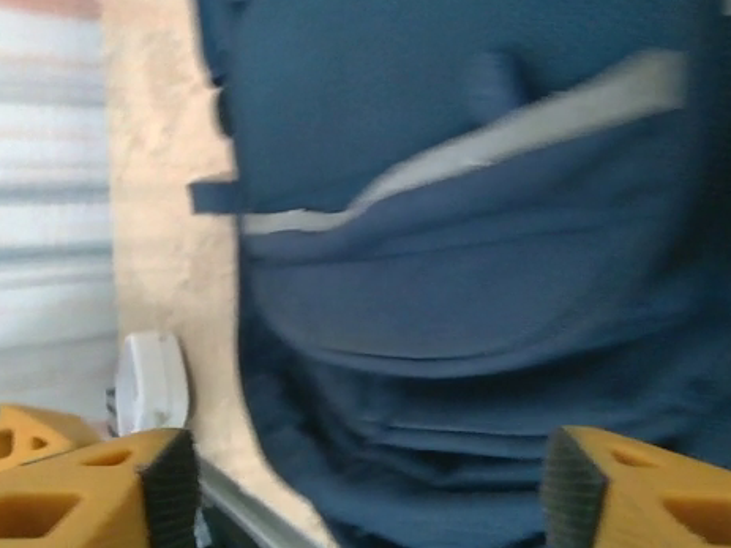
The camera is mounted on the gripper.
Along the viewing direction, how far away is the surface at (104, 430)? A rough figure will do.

80 cm

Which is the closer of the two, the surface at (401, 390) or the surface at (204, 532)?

the surface at (401, 390)

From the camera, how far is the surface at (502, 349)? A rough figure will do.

15 cm

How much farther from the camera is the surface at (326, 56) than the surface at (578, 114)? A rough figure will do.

10 cm

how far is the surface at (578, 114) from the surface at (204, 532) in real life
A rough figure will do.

49 cm

